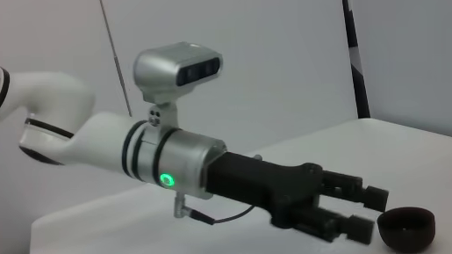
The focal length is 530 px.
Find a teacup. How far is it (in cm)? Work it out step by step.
Position in the image: (408, 229)
Edges: (379, 230), (434, 230)
Size in pixels = 434 - 379 = 55 px
Physical size ≈ 4.8 cm
Depth = focal length × physical size / size in pixels = 530 × 4.8 / 55 = 46.3 cm
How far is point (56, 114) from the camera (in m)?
0.518
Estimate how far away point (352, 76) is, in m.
0.953
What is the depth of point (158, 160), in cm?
48.3
